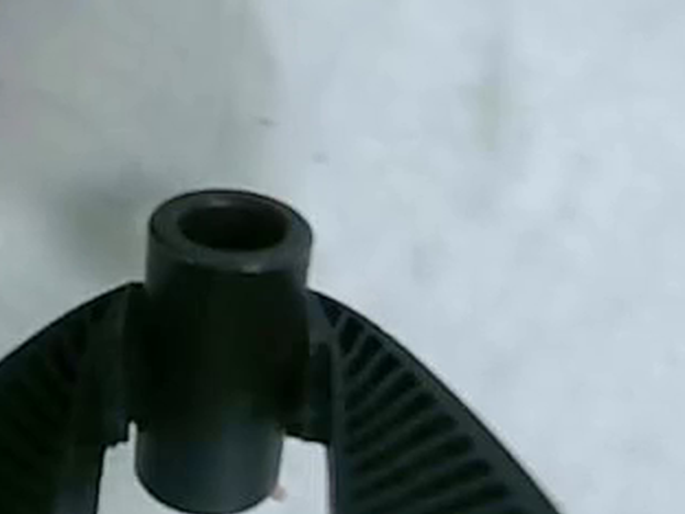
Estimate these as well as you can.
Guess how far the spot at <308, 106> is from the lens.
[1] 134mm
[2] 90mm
1

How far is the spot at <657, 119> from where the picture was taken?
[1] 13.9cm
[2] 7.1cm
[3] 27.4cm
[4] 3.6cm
1

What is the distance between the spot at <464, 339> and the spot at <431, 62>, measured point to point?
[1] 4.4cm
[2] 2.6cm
1

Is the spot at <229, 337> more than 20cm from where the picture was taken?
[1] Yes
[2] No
2

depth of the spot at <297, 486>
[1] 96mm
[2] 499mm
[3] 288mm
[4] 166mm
4

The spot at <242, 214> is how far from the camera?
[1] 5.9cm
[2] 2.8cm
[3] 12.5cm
3

